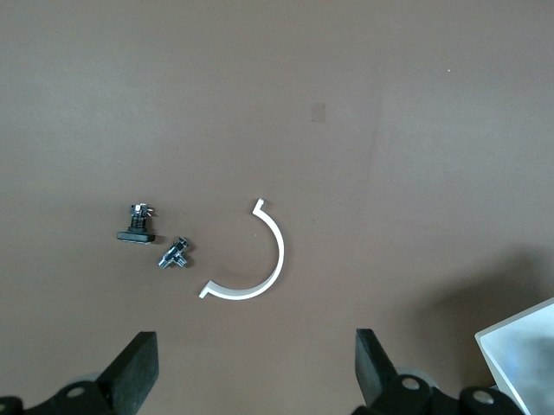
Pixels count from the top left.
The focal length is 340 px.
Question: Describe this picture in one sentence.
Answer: A dark two-fingered gripper is open over a plain surface with a white curved strip, two small dark metallic-looking parts, and a pale object at the lower right edge.

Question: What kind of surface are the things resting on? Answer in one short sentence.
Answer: They are resting on a plain, smooth, grey-brown surface.

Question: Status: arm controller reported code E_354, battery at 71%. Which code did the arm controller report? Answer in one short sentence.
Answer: The arm controller reported code E_354.

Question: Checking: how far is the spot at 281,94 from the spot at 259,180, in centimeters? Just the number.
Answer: 14.0

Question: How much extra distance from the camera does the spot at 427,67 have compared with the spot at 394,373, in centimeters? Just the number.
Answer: 40.5

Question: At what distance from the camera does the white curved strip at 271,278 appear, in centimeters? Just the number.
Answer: 55.8

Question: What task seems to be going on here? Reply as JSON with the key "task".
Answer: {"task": "The gripper seems to be positioned to pick up small parts, though nothing has been grasped yet."}

